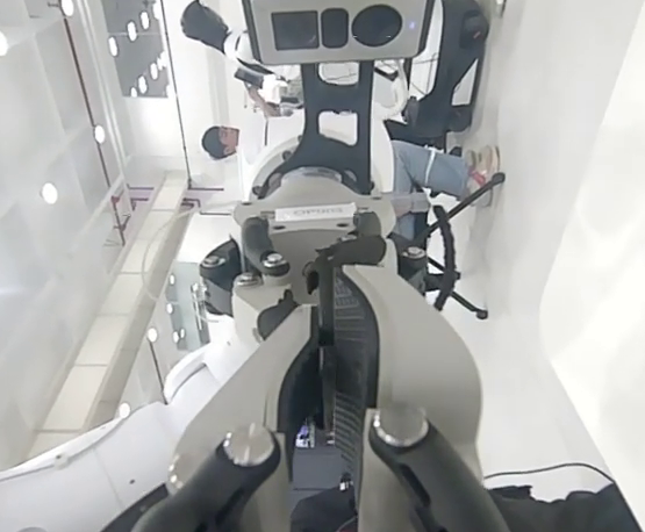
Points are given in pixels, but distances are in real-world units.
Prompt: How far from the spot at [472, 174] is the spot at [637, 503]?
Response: 2.47 metres

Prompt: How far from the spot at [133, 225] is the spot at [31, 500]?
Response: 6.68 metres

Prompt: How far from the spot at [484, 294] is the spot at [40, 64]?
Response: 5.18 metres

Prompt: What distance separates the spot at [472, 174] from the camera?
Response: 2.68 metres

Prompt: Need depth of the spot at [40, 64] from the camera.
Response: 5.47 metres

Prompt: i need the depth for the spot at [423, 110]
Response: 2.77 metres

